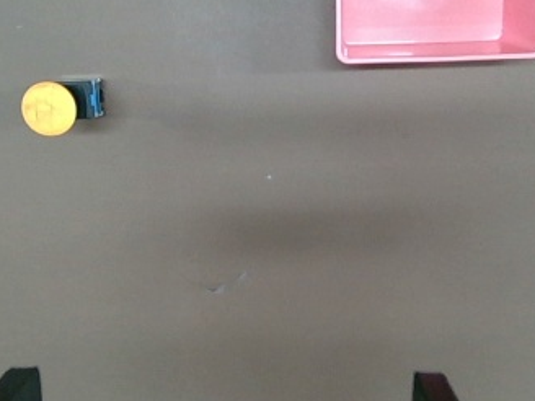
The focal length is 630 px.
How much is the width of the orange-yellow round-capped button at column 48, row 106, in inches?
1.5
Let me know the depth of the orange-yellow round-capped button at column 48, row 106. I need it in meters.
0.445
